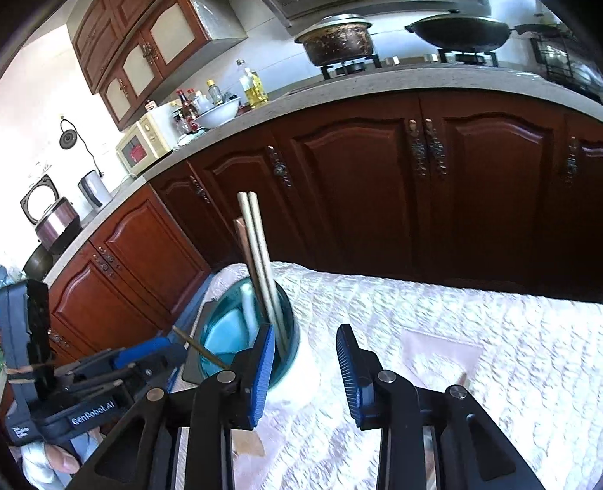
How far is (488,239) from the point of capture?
1.857ft

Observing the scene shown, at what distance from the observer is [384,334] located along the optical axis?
27.1cm

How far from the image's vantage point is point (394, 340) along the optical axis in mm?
264

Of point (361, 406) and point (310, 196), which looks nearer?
point (361, 406)

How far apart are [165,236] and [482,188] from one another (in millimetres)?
1373

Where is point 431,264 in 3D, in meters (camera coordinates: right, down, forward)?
(0.446, 0.056, 0.732)

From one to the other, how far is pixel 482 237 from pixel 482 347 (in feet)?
1.714

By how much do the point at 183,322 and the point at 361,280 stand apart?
1244mm

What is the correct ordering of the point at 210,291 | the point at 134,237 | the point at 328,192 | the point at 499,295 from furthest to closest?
the point at 134,237, the point at 328,192, the point at 210,291, the point at 499,295

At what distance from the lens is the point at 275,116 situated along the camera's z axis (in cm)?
59.0

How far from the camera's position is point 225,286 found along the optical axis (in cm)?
44.5

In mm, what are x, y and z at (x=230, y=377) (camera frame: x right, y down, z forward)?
(-26, 47, 74)

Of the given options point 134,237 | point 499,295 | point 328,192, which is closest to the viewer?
point 499,295

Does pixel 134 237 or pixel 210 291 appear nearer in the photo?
pixel 210 291

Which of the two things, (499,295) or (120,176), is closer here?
(499,295)

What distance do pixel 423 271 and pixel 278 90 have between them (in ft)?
3.498

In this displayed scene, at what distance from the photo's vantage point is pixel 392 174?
596 millimetres

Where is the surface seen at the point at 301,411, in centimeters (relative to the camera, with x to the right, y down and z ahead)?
(0.0, 20.9, 25.1)

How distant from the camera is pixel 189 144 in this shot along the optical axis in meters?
0.769

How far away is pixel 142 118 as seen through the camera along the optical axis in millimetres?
983

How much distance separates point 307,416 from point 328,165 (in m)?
0.612

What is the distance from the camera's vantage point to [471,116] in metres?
0.388

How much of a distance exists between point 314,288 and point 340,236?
51.5cm
